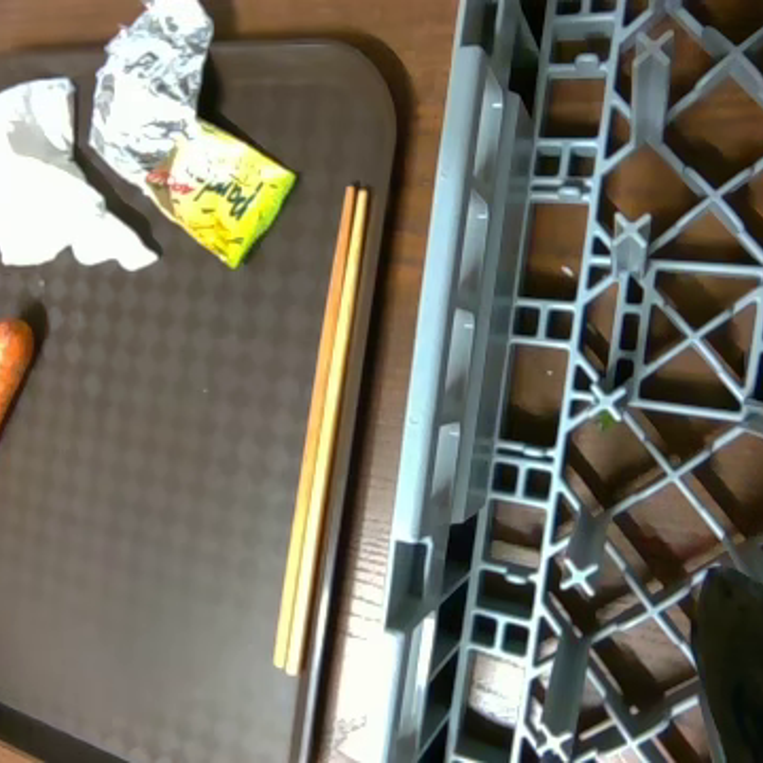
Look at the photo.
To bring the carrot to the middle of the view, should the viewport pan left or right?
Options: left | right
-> left
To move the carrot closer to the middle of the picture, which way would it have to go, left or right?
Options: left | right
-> right
